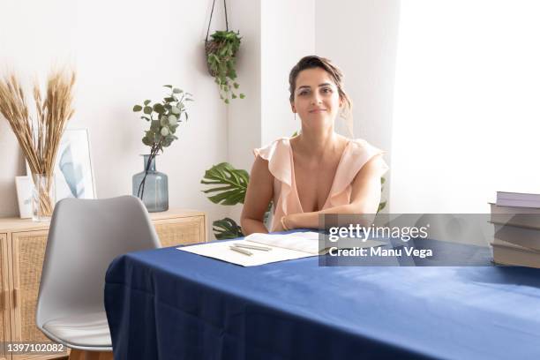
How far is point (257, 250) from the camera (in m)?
1.37
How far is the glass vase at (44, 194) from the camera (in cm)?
276.6
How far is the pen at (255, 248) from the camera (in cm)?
137.3
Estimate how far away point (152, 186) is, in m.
3.23
